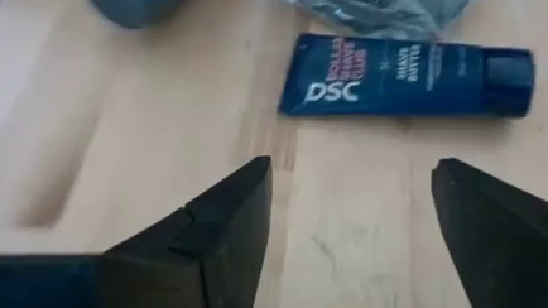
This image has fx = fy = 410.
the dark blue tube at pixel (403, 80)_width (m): 0.03
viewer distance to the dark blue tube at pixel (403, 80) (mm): 166
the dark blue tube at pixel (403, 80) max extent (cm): 10
